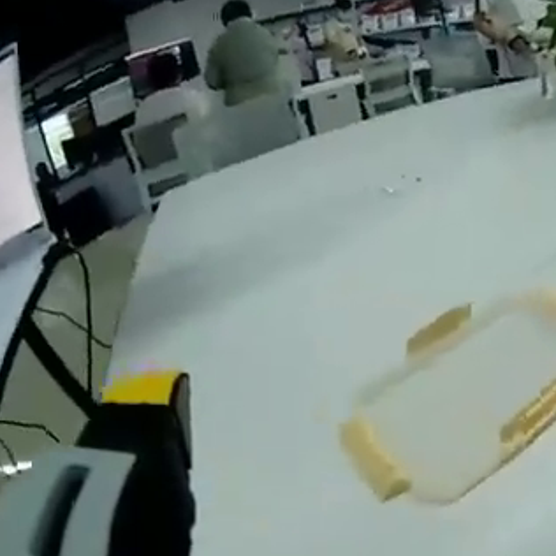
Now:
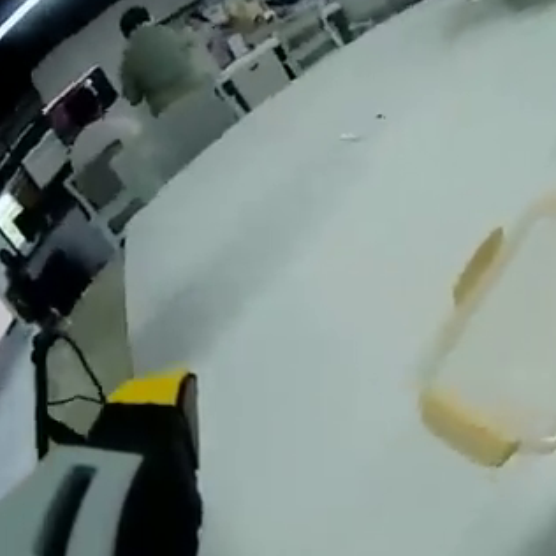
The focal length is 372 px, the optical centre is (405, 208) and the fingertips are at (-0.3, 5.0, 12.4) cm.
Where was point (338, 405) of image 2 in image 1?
[277, 404]
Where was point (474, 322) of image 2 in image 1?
[417, 376]
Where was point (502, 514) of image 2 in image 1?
[383, 544]
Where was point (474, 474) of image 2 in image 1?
[367, 500]
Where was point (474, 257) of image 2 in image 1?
[437, 320]
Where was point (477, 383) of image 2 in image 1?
[398, 426]
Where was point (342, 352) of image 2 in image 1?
[299, 364]
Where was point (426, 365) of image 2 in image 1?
[363, 396]
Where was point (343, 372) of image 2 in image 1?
[293, 380]
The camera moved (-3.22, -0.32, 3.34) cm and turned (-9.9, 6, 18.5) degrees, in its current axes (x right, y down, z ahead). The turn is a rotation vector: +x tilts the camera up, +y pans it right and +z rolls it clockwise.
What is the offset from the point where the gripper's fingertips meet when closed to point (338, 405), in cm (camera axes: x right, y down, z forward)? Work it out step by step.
Same point in image 1: (277, 404)
Lens distortion: too large to triangulate
Depth ≈ 23.1 cm
Right of the camera ≈ -4.7 cm
Down from the camera ≈ 13.8 cm
From the fingertips = (right, down, depth) - fingertips = (-4.7, 13.8, 23.1) - (-0.3, 5.0, 12.4) = (-4.4, 8.8, 10.7) cm
Between the fingers? no
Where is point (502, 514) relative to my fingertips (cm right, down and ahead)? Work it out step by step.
Same point in image 1: (383, 544)
Lens distortion: too large to triangulate
Depth ≈ 14.1 cm
Right of the camera ≈ 5.1 cm
Down from the camera ≈ 16.1 cm
From the fingertips = (right, down, depth) - fingertips = (5.1, 16.1, 14.1) - (-0.3, 5.0, 12.4) = (5.4, 11.1, 1.7) cm
Between the fingers? no
